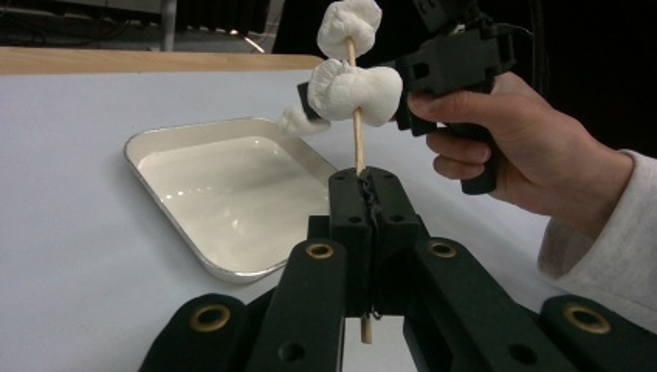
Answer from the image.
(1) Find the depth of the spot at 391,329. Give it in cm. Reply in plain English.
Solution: From where the picture was taken, the spot at 391,329 is about 22 cm away.
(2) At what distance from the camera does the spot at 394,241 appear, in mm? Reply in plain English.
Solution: The estimated depth of the spot at 394,241 from the camera is 79 mm.
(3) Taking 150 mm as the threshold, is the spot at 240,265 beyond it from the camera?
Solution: yes
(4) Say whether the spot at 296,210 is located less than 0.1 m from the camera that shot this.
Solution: no
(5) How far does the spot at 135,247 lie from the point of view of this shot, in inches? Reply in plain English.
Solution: The z-distance from the camera to the spot at 135,247 is 8 in.
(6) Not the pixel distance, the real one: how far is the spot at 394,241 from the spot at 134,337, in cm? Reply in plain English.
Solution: The 3D distance between the spot at 394,241 and the spot at 134,337 comes to 15 cm.
